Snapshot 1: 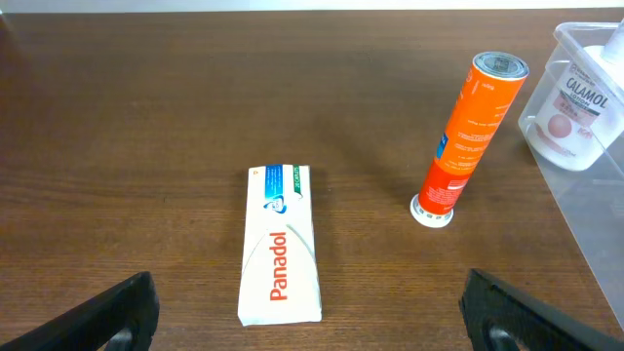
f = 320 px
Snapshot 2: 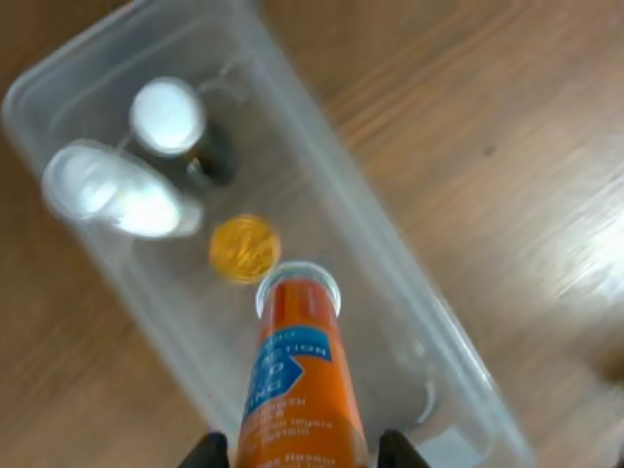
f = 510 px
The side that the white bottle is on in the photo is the left.
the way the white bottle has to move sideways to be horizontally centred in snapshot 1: left.
